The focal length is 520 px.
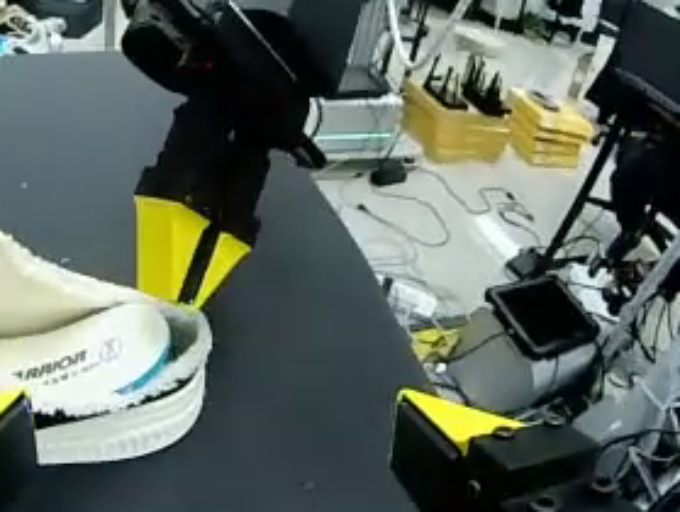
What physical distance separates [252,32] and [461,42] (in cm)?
290.1

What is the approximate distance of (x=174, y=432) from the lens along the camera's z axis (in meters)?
0.225

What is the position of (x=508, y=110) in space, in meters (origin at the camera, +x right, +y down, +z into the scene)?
(0.836, -0.667, 2.332)

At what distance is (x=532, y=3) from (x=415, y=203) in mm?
4881

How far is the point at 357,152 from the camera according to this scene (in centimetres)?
194.3

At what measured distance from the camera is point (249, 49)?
19.0 cm

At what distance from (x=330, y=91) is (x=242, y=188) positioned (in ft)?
0.200

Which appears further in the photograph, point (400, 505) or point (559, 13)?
point (559, 13)

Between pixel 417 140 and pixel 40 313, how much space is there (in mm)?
2212

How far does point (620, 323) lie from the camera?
1.025 meters

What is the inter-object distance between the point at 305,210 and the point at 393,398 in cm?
17.9

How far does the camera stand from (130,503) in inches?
8.14

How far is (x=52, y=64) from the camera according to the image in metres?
0.522

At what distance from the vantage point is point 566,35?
558.3cm

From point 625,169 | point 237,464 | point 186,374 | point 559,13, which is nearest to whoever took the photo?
point 186,374

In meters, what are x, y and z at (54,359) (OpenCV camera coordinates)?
(-0.120, 0.047, 0.195)

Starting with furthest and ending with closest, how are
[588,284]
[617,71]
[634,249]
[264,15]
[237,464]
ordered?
[634,249], [617,71], [588,284], [237,464], [264,15]

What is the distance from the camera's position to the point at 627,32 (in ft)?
4.221

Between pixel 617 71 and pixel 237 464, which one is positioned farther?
pixel 617 71

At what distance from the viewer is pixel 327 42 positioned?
0.701 ft

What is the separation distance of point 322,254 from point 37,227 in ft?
0.685

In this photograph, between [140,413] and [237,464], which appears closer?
[140,413]

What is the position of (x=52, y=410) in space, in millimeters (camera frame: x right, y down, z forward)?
(-107, 63, 171)
